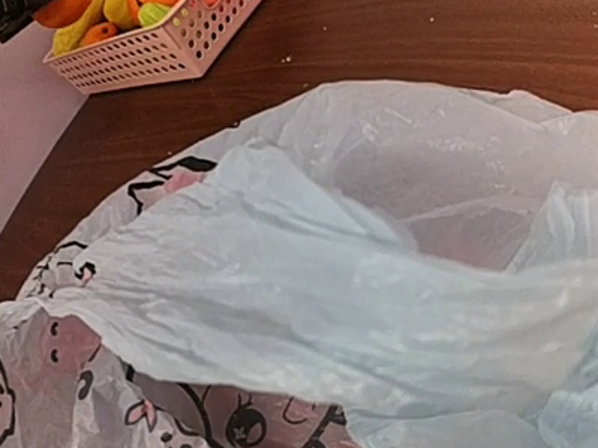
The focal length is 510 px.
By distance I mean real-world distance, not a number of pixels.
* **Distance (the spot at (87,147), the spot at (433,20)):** 42 cm.
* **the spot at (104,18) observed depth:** 61 cm.
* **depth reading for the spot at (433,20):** 40 cm.
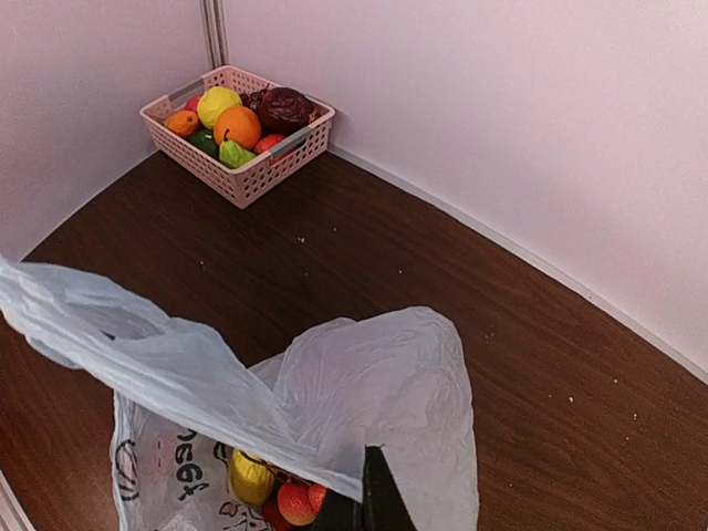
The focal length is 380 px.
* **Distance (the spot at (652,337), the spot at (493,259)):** 30 cm.
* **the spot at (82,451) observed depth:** 31 cm.
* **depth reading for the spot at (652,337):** 46 cm.
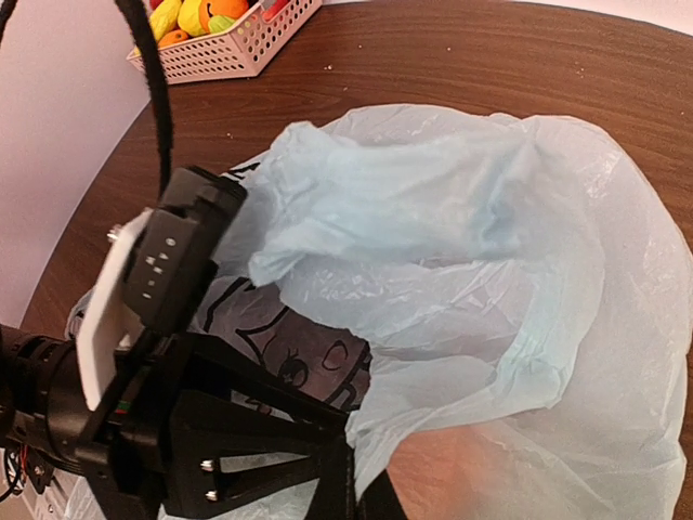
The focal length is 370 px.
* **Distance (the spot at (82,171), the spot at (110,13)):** 29 cm.
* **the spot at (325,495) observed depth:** 6 cm.
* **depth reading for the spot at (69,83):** 43 cm.
